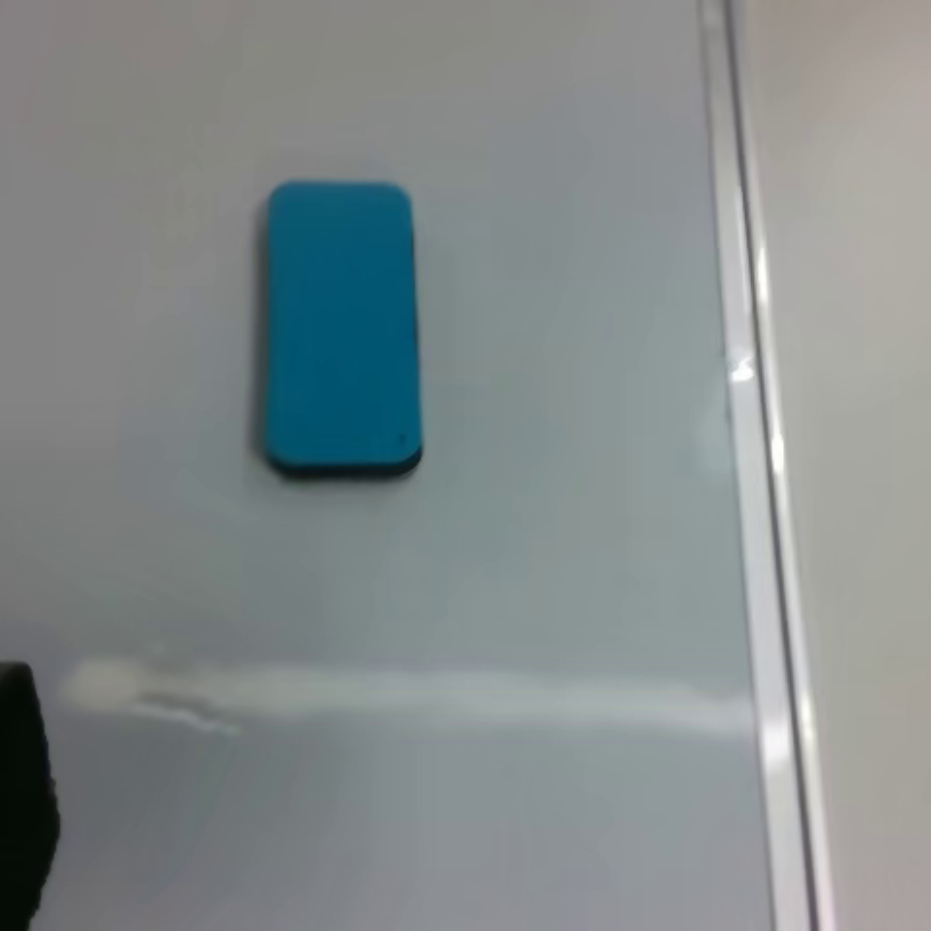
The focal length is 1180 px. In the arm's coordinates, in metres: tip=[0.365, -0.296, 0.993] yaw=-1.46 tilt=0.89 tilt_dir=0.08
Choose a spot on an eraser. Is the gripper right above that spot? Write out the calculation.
Eraser: at (340, 326)
Where the gripper would land: below the picture
Error right in the picture ≈ -0.038 m
Error up in the picture ≈ 0.203 m
Picture right, in the arm's axes = (cos(yaw), sin(yaw)) = (cos(-1.46), sin(-1.46)) = (0.111, -0.994)
Picture up, in the arm's axes = (-sin(yaw), cos(yaw)) = (0.994, 0.111)
Move = error right · picture right + error up · picture up = -0.038 · (0.111, -0.994) + 0.203 · (0.994, 0.111) = (0.198, 0.060) m
New position = tip + move = (0.365, -0.296) + (0.198, 0.060) = (0.563, -0.236) m
Distance to move = √(0.198² + 0.060²) = 0.207 m
Lined up (within 0.02 m)? 0.207 ≥ 0.02, so no
